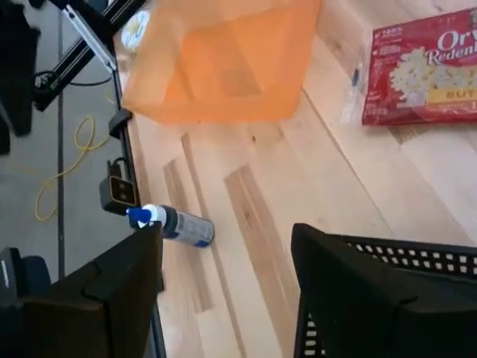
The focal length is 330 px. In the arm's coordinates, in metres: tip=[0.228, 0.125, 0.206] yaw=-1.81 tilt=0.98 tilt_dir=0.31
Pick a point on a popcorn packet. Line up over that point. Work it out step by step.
Popcorn packet: pixel (437, 73)
Spot straight below the gripper: (379, 291)
Offset right in the picture ≈ 0.086 m
Offset up in the picture ≈ 0.172 m
Picture right, in the arm's axes = (cos(yaw), sin(yaw)) = (cos(-1.81), sin(-1.81)) = (-0.237, -0.972)
Picture up, in the arm's axes = (-sin(yaw), cos(yaw)) = (0.972, -0.237)
Move = offset right · picture right + offset up · picture up = 0.086 · (-0.237, -0.972) + 0.172 · (0.972, -0.237) = (0.147, -0.124) m
Goal = tip + move = (0.228, 0.125) + (0.147, -0.124) = (0.375, 0.001) m
Distance to move = √(0.147² + (-0.124)²) = 0.192 m
Lined up to begin with (within 0.02 m)? 0.192 ≥ 0.02, so no
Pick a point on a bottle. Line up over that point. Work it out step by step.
Bottle: pixel (188, 229)
Spot straight below the gripper: (379, 291)
Offset right in the picture ≈ -0.165 m
Offset up in the picture ≈ 0.071 m
Picture right, in the arm's axes = (cos(yaw), sin(yaw)) = (cos(-1.81), sin(-1.81)) = (-0.237, -0.972)
Picture up, in the arm's axes = (-sin(yaw), cos(yaw)) = (0.972, -0.237)
Move = offset right · picture right + offset up · picture up = -0.165 · (-0.237, -0.972) + 0.071 · (0.972, -0.237) = (0.108, 0.144) m
Goal = tip + move = (0.228, 0.125) + (0.108, 0.144) = (0.336, 0.269) m
Distance to move = √(0.108² + 0.144²) = 0.180 m
Lined up to begin with (within 0.02 m)? 0.180 ≥ 0.02, so no
